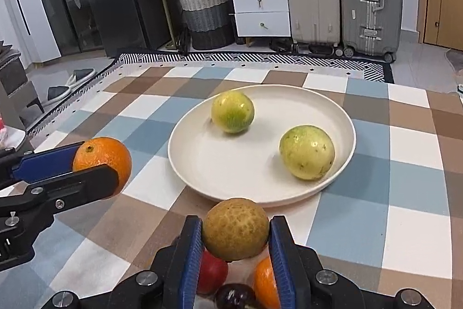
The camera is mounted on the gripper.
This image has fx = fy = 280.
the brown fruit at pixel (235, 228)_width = 2.7 centimeters
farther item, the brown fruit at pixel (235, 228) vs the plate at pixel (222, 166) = the plate
